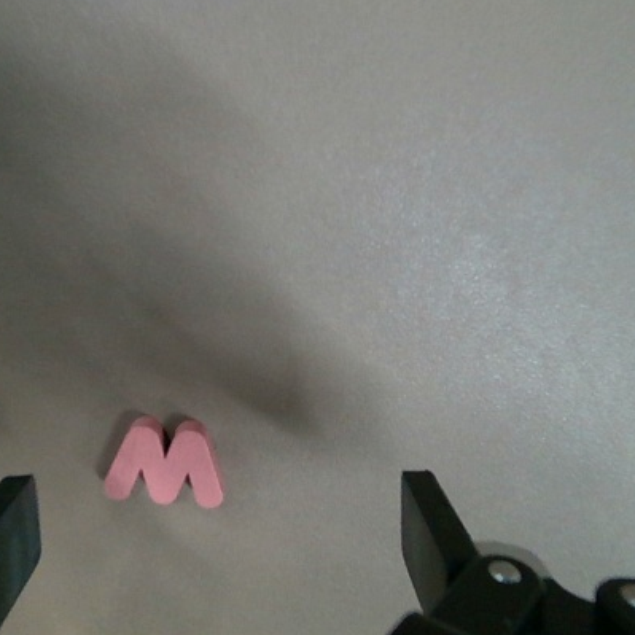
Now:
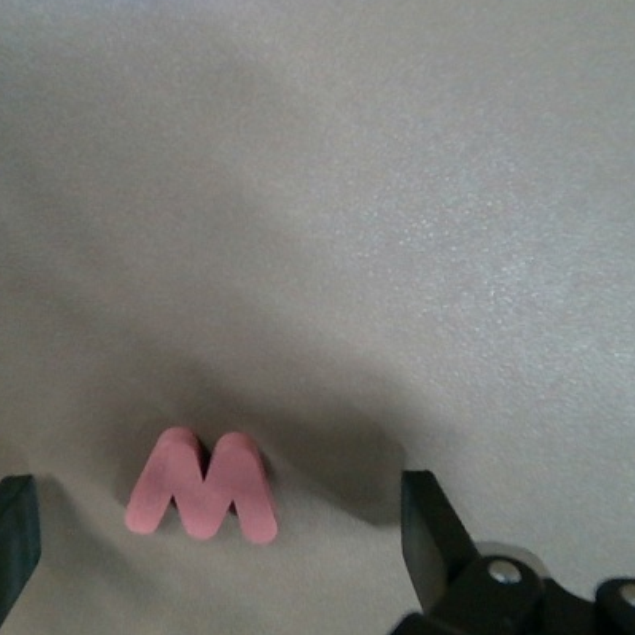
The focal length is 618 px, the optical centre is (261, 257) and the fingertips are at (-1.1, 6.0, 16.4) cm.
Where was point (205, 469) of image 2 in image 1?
[166, 449]
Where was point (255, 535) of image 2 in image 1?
[205, 501]
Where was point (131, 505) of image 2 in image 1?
[108, 478]
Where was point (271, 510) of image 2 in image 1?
[218, 482]
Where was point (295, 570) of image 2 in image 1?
[238, 527]
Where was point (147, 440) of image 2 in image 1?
[121, 425]
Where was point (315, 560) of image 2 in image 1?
[256, 522]
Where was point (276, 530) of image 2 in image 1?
[222, 498]
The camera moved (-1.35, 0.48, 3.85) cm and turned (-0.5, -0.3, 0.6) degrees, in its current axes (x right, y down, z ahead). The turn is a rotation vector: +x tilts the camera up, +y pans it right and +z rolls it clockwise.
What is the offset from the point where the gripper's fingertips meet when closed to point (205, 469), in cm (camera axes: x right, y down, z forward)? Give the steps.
Match in image 1: (166, 449)
Lens distortion: small
Without the rotation = (166, 449) rotated by (0.5, 0.3, -0.6) degrees = (172, 444)
Shift in x = 172 − 205 = -33 px
Pixels from centre = 172 − 261 = -89 px
Depth = (focal length × move right − pixels from centre × move ahead) ÷ shift = (618 × (-1.35) − (-89) × 3.85) ÷ (-33) = (-834.3 − (-342.65)) ÷ (-33) = -491.65 ÷ (-33) = 14.9 cm
Right of the camera = (x − centre x) × depth ÷ focal length = (205 − 261) × 14.9 ÷ 618 = -1.4 cm
Down from the camera = (y − centre y) × depth ÷ focal length = (469 − 257) × 14.9 ÷ 618 = 5.1 cm
Offset = (right, down, depth) − fingertips = (-1.4, 5.1, 14.9) − (-1.1, 6.0, 16.4) = (-0.3, -0.9, -1.5) cm
Would closing now pinch that exact spot? yes
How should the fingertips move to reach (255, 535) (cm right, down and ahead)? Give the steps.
Match in image 1: (205, 501)
Lens distortion: small
Without the rotation = (205, 501) rotated by (0.5, 0.3, -0.6) degrees = (211, 495)
Shift in x = 211 − 255 = -44 px
Pixels from centre = 211 − 261 = -50 px
Depth = (focal length × move right − pixels from centre × move ahead) ÷ shift = (618 × (-1.35) − (-50) × 3.85) ÷ (-44) = (-834.3 − (-192.5)) ÷ (-44) = -641.8 ÷ (-44) = 14.6 cm
Right of the camera = (x − centre x) × depth ÷ focal length = (255 − 261) × 14.6 ÷ 618 = -0.1 cm
Down from the camera = (y − centre y) × depth ÷ focal length = (535 − 257) × 14.6 ÷ 618 = 6.6 cm
Offset = (right, down, depth) − fingertips = (-0.1, 6.6, 14.6) − (-1.1, 6.0, 16.4) = (1.0, 0.6, -1.8) cm
Would closing now pinch that exact spot? yes
